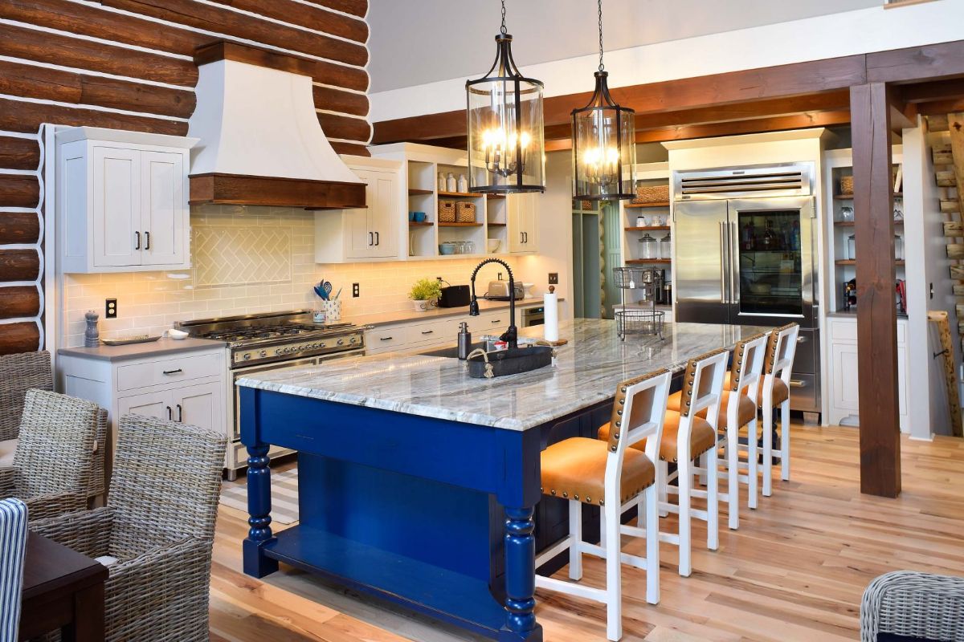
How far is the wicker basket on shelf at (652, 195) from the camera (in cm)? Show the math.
Endpoints: (630, 201), (669, 199)
Actual size ≈ 37.8 cm
Size in pixels = √((669 - 630)² + (201 - 199)²) = 39 px
Focal length ≈ 790 px
Depth = focal length × actual size / size in pixels = 790 × 37.8 / 39 = 765.7 cm
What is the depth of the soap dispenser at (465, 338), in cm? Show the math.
Endpoints: (464, 321), (464, 360)
Actual size ≈ 19.0 cm
Size in pixels = 360 - 321 = 39 px
Depth = focal length × actual size / size in pixels = 790 × 19.0 / 39 = 384.9 cm
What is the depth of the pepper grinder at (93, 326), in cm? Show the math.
Endpoints: (92, 310), (92, 347)
Actual size ≈ 22.6 cm
Size in pixels = 347 - 310 = 37 px
Depth = focal length × actual size / size in pixels = 790 × 22.6 / 37 = 482.5 cm
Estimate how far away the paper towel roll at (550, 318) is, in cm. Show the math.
Endpoints: (551, 285), (551, 343)
Actual size ≈ 34.0 cm
Size in pixels = 343 - 285 = 58 px
Depth = focal length × actual size / size in pixels = 790 × 34.0 / 58 = 463.1 cm
